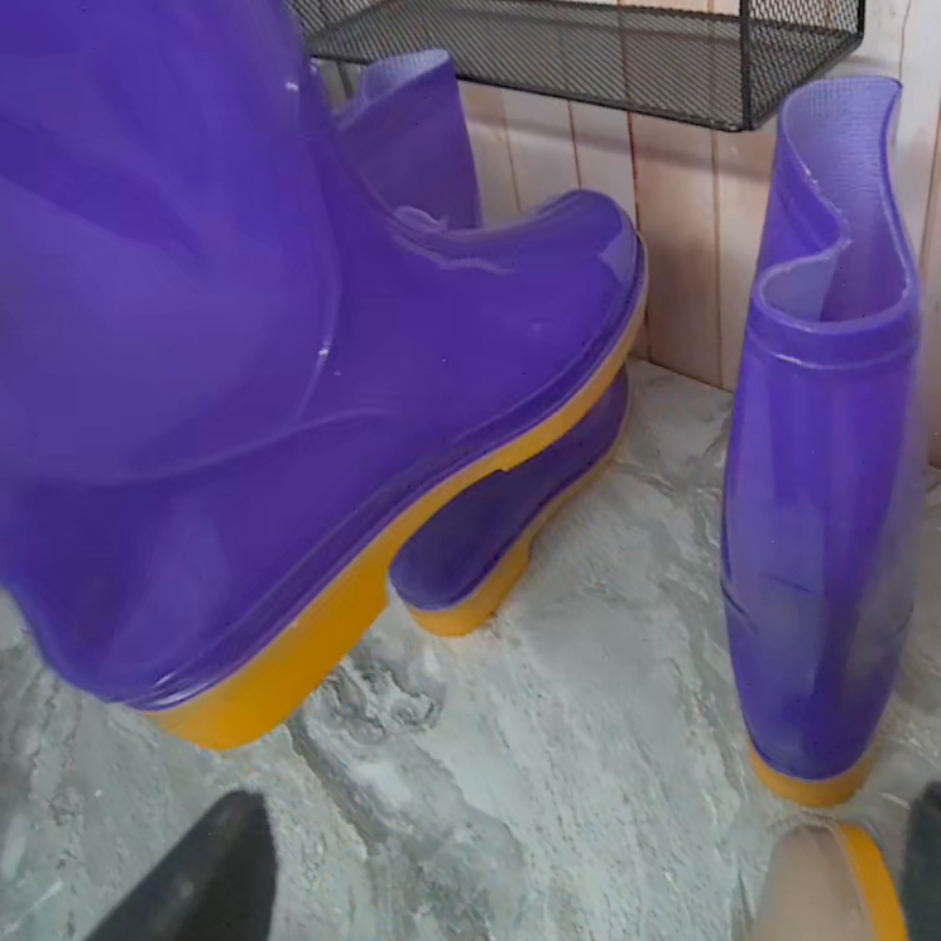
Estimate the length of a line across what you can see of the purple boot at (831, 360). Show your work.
Actual size ≈ 29.2 cm
Edges: (806, 803), (848, 79)
Apparent size = sqrt((848 - 806)^2 + (803 - 79)^2) = 725 px
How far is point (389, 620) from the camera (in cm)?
51.1
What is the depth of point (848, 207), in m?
0.263
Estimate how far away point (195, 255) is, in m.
0.210
